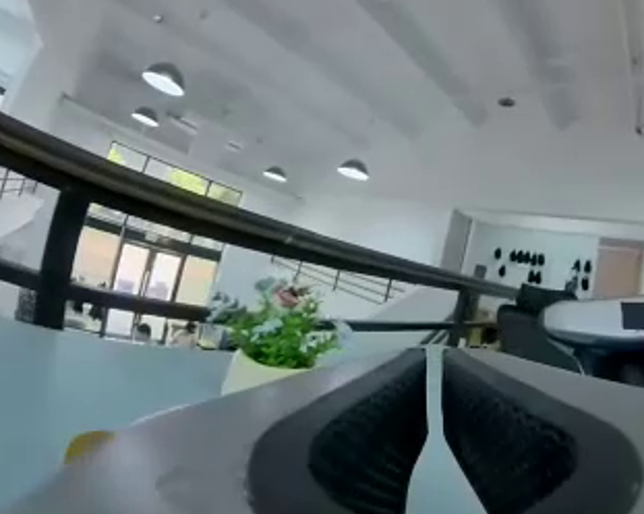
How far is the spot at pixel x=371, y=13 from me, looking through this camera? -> Around 2.839 meters.
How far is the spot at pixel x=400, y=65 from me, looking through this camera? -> Around 3.727 meters.
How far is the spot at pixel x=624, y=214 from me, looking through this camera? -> Around 2.764 meters.
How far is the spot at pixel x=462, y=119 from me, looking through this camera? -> Around 4.499 meters.
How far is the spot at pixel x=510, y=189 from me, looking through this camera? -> Around 4.061 meters.
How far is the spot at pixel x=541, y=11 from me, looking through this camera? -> Around 1.871 meters.
